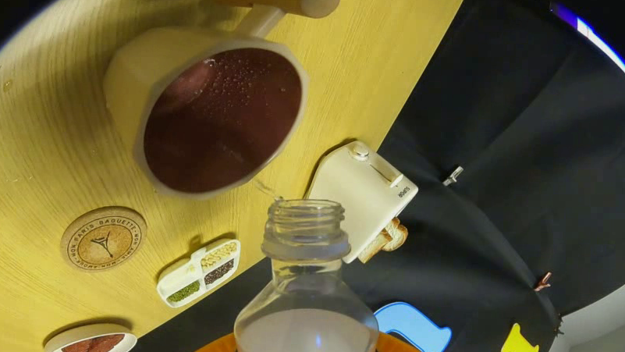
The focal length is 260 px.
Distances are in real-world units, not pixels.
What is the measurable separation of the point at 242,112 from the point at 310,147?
263 millimetres

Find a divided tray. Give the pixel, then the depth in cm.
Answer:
(199,272), 32.6 cm

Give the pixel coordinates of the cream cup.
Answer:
(210, 115)

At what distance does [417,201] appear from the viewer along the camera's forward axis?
3.038 feet

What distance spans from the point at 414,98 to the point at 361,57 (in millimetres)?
737

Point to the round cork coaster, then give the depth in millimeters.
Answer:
[104, 238], 169 millimeters

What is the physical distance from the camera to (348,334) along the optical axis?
0.251 ft

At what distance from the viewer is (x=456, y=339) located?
555 mm

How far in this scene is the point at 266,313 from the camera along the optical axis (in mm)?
83

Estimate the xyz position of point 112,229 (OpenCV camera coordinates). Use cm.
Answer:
(-18.1, 4.5, 17.5)

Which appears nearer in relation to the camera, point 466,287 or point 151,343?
point 151,343

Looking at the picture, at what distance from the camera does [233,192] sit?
30.9cm

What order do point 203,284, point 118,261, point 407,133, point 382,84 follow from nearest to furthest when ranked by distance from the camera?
1. point 118,261
2. point 203,284
3. point 382,84
4. point 407,133

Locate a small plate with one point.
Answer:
[90,346]

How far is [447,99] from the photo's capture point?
846 millimetres

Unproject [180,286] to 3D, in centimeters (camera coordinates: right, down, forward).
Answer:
(-19.4, 17.4, 30.2)

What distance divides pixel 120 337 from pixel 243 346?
1.162ft

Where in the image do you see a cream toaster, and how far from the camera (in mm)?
(365, 199), 396 mm

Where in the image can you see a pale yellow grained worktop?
[31, 158]

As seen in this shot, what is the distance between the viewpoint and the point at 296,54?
226 mm

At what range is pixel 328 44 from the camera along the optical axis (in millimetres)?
247

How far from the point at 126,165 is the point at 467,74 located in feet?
3.318
